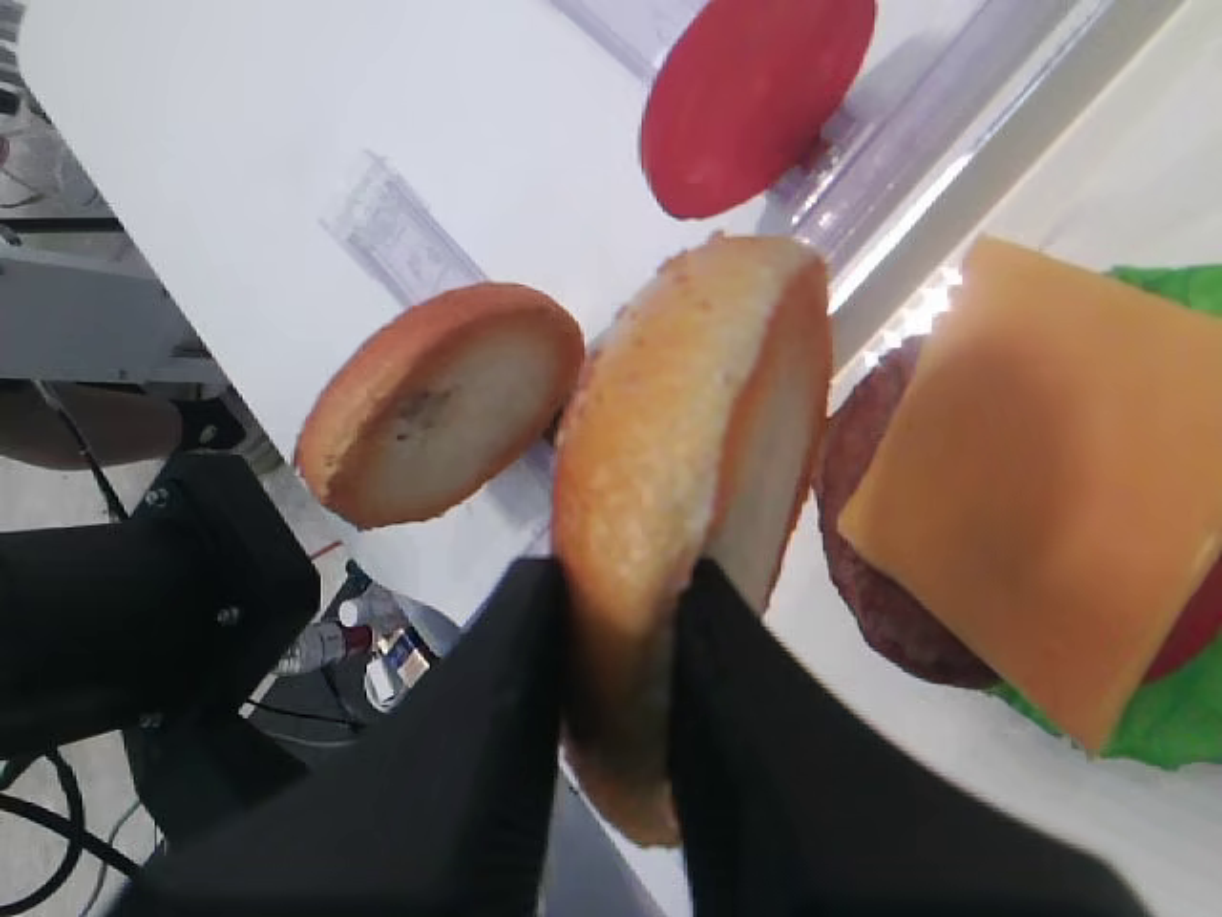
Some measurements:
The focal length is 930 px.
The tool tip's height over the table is 180 millimetres.
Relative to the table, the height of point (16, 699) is 102 millimetres.
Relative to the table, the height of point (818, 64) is 31 millimetres.
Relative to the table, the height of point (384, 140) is 0 millimetres.
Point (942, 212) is 17 millimetres above the table.
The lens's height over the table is 285 millimetres.
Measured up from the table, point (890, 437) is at 40 millimetres.
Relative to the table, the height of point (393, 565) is 0 millimetres.
